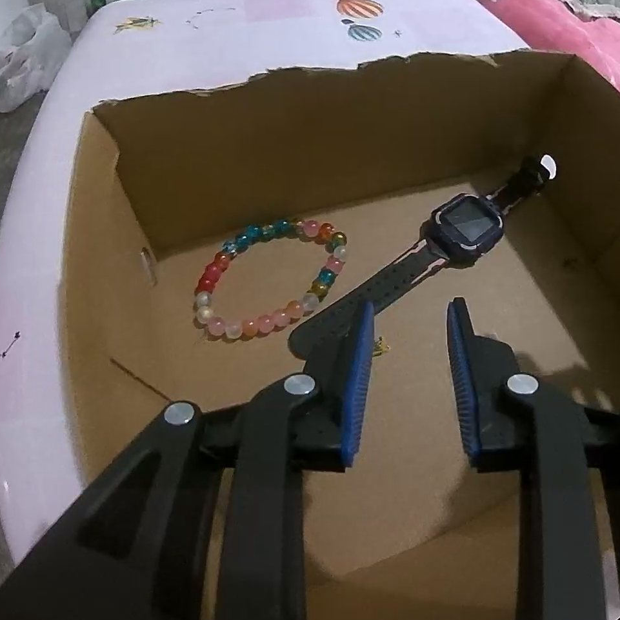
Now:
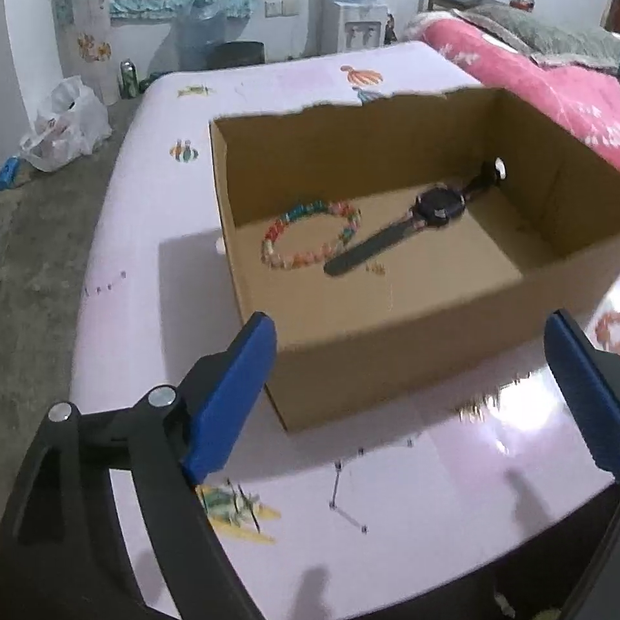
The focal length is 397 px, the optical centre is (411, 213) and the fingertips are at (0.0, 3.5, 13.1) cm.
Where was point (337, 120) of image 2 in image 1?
[313, 93]
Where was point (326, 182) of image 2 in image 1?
[293, 185]
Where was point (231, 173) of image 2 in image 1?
[133, 181]
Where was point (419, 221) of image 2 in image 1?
[436, 257]
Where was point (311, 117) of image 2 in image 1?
[265, 89]
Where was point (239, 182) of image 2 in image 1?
[152, 192]
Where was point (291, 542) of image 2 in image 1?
out of view
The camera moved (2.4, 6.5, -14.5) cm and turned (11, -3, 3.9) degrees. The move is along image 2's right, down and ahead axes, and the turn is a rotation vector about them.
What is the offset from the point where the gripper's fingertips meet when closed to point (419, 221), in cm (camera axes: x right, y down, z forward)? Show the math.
In image 1: (436, 257)
Lens distortion: small
Corrected for the turn = (436, 257) rotated by (-11, 3, -3.9) degrees = (464, 335)
Parallax in y = 335 - 221 = 114 px
Pixels from centre = 335 - 213 = 122 px
Depth = (focal length * move down - pixels from centre * move ahead) / parallax = (397 * 6.5 - 122 * (-14.5)) / 114 = (2580.5 - (-1769)) / 114 = 4349.5 / 114 = 38.2 cm
Right of the camera = (x - centre x) * depth / focal length = (419 - 411) * 38.2 / 397 = 0.8 cm
Down from the camera = (y - centre y) * depth / focal length = (221 - 213) * 38.2 / 397 = 0.8 cm
Offset = (right, down, depth) - fingertips = (0.8, 0.8, 38.2) - (0.0, 3.5, 13.1) = (0.8, -2.7, 25.1) cm
If I closed now, would that point be between the fingertips? no
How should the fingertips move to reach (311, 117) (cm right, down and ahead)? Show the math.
In image 1: (265, 89)
Lens distortion: large, but it has little effect on this depth
Corrected for the turn = (265, 89) rotated by (-11, 3, -3.9) degrees = (288, 179)
Parallax in y = 179 - 117 = 62 px
Pixels from centre = 179 - 213 = -34 px
Depth = (focal length * move down - pixels from centre * move ahead) / parallax = (397 * 6.5 - (-34) * (-14.5)) / 62 = (2580.5 - 493) / 62 = 2087.5 / 62 = 33.7 cm
Right of the camera ≈ -8.8 cm
Down from the camera ≈ -8.5 cm
Offset = (right, down, depth) - fingertips = (-8.8, -8.5, 33.7) - (0.0, 3.5, 13.1) = (-8.8, -12.0, 20.6) cm
If I closed now, would that point be between the fingertips? no
